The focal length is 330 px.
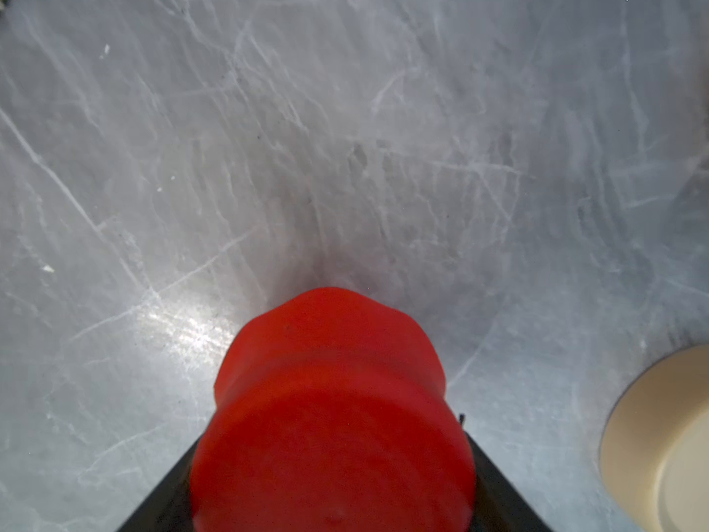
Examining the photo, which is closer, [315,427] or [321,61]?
[315,427]

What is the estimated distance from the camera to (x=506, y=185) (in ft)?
0.40

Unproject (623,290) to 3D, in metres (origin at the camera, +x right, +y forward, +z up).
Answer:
(0.104, 0.137, -0.009)

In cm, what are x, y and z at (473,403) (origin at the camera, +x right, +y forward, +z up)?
(4.8, 14.0, -5.2)

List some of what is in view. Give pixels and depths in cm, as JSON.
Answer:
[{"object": "red lid", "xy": [333, 432], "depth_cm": 6.2}]

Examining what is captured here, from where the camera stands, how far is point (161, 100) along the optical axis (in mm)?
101

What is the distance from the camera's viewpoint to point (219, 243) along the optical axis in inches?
4.46

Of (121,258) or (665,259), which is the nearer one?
(121,258)

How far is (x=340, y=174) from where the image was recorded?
4.46 inches

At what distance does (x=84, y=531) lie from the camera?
132 millimetres

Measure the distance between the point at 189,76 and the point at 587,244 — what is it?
0.493 ft

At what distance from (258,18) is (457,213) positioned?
0.290ft

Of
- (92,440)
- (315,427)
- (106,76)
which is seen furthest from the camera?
(92,440)

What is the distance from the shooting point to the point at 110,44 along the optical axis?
96 millimetres

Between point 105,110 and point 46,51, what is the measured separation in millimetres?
22

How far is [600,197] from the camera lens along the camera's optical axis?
5.00 inches

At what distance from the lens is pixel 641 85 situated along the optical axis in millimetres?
120

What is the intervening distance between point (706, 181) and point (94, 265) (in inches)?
8.78
